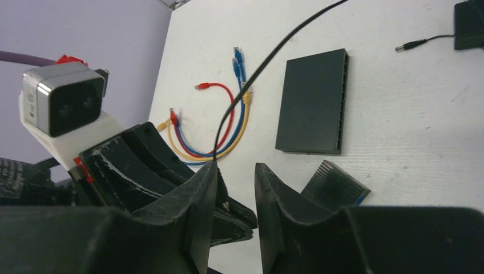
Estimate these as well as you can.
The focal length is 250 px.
Q: Left/right offset of the device box located at [310, 128] with respect to the end effector, in centimeters?
A: right 10.9
Q: What's the forward offset of the device box located at [310, 128] from the fingertips along the tool axis, in centimeters? Leave out the unit.
A: 16.8
